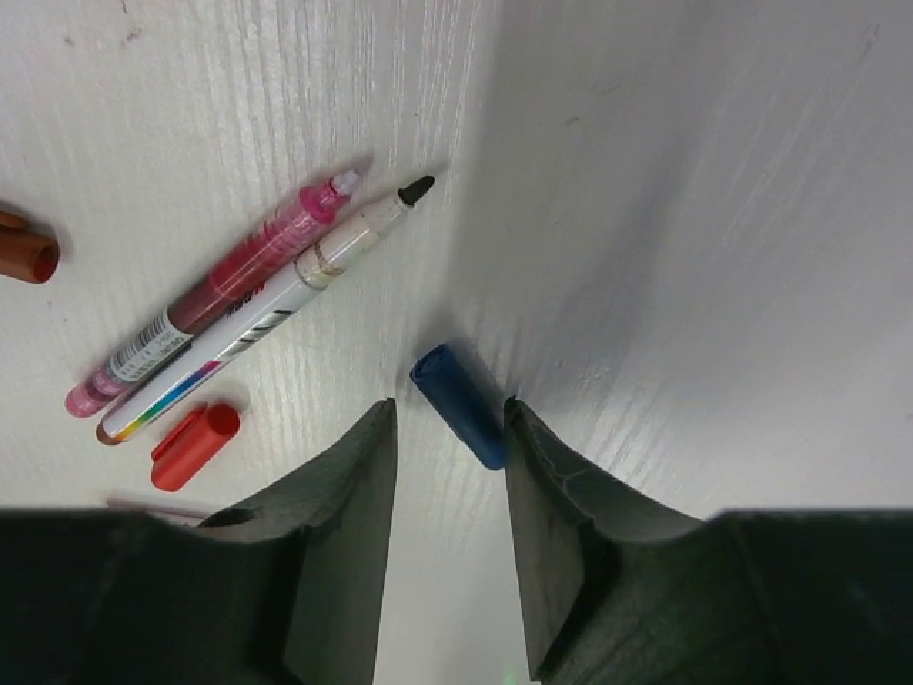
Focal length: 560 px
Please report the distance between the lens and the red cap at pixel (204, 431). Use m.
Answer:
Approximately 0.160 meters.
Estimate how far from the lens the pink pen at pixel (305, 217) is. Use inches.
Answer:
About 4.4 inches.
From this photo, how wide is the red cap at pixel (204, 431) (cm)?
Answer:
Around 1.4 centimeters across.
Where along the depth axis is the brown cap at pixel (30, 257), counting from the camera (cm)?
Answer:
That's 12.5 centimeters.
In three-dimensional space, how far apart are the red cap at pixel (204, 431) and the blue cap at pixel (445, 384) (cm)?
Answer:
Just about 7.5 centimeters.
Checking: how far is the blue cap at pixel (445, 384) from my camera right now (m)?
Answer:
Its depth is about 0.138 meters.
